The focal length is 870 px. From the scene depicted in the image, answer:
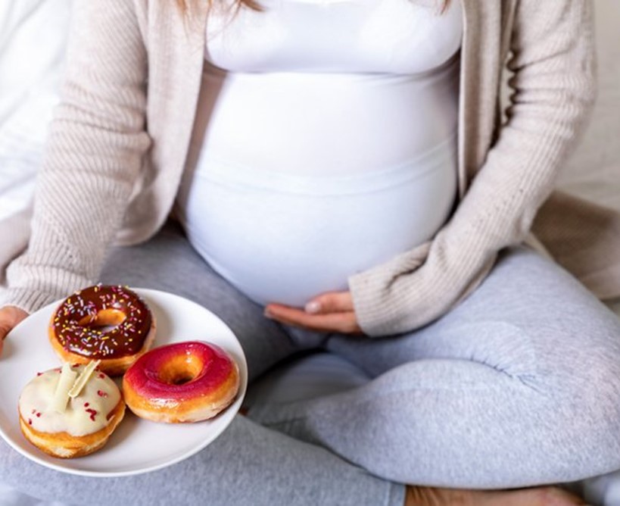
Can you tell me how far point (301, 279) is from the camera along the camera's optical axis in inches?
39.3

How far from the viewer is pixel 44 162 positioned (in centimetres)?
93

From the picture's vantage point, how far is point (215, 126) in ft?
3.14

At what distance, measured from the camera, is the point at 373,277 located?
38.4 inches

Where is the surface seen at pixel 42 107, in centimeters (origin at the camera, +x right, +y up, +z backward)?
(-38, 21, -123)

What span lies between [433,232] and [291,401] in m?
0.27

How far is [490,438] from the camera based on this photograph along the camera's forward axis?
86 centimetres

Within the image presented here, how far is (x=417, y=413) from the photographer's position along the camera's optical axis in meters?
0.90

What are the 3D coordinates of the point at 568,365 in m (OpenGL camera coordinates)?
(0.26, -0.11, -0.86)

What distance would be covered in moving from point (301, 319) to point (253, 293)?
0.07m

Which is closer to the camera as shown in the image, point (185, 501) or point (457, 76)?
point (185, 501)

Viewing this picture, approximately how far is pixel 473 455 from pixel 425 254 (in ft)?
0.79

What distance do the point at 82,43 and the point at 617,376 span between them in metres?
0.65

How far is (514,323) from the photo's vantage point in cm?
92

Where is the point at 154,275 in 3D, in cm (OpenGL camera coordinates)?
(-18, -3, -100)

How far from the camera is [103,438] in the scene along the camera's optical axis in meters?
0.67

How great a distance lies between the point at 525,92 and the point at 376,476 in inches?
18.4

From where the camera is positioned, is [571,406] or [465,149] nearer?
[571,406]

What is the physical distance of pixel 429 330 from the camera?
3.31 ft

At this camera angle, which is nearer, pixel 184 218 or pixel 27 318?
pixel 27 318

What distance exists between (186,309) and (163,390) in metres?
0.12
